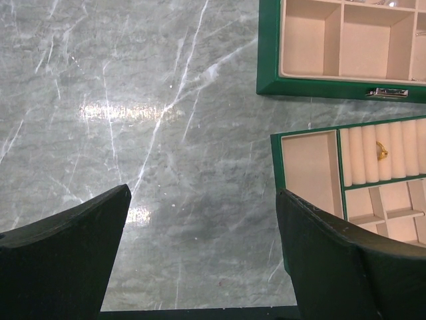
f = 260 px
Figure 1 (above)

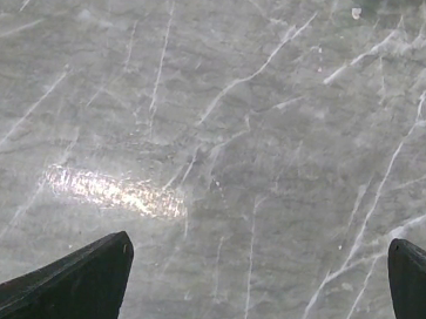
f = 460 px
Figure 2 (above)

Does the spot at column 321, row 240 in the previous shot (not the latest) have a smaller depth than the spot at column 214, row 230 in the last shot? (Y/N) Y
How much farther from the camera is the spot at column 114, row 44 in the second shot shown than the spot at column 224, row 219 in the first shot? 4.9 cm
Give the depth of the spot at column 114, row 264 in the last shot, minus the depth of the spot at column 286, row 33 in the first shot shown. -13.9 cm
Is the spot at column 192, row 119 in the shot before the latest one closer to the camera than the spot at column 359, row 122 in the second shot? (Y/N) Y
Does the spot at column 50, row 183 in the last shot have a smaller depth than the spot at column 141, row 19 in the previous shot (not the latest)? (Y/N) N
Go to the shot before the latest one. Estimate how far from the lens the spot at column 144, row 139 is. 27.4 cm
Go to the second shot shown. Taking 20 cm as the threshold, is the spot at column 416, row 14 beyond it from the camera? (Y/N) Y
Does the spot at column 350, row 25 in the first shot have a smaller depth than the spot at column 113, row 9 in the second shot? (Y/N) Y
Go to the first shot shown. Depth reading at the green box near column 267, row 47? 24.9 cm
